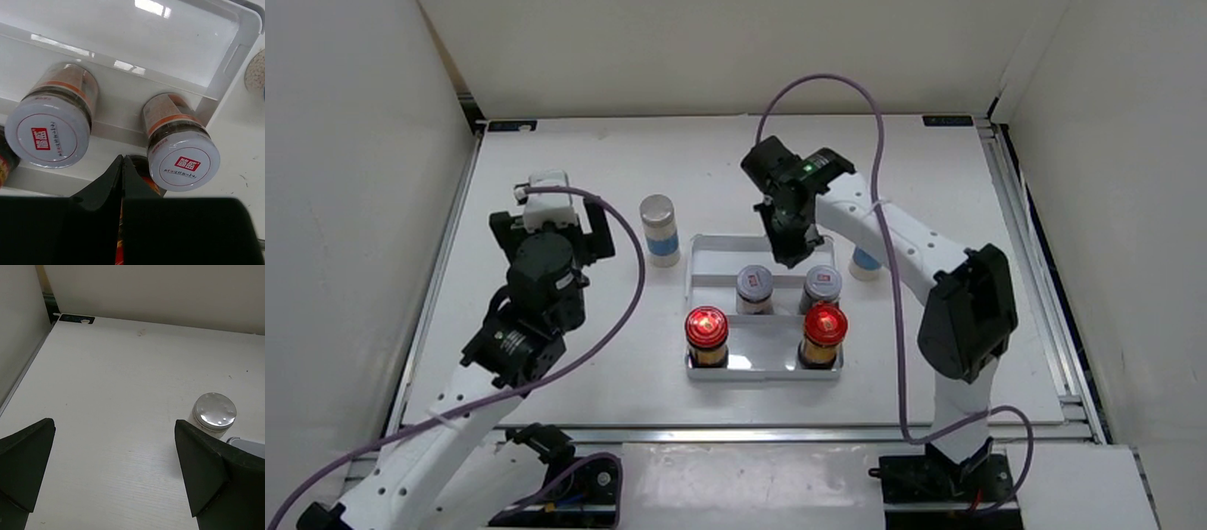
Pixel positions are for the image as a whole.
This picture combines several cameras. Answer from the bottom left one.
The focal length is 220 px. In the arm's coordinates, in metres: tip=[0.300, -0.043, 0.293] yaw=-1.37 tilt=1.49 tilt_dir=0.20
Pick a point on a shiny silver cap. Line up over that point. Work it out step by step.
Shiny silver cap: at (215, 413)
Going straight down, the gripper lands at: (119, 501)
Error right in the picture ≈ 0.135 m
Error up in the picture ≈ 0.088 m
Picture right, in the arm's axes = (cos(yaw), sin(yaw)) = (cos(-1.37), sin(-1.37)) = (0.199, -0.980)
Picture up, in the arm's axes = (-sin(yaw), cos(yaw)) = (0.980, 0.199)
Move = error right × picture right + error up × picture up = 0.135 × (0.199, -0.980) + 0.088 × (0.980, 0.199) = (0.113, -0.115) m
New position = tip + move = (0.300, -0.043) + (0.113, -0.115) = (0.413, -0.158) m
Distance to move = √(0.113² + (-0.115)²) = 0.161 m
Already lined up (within 0.02 m)? 0.161 ≥ 0.02, so no
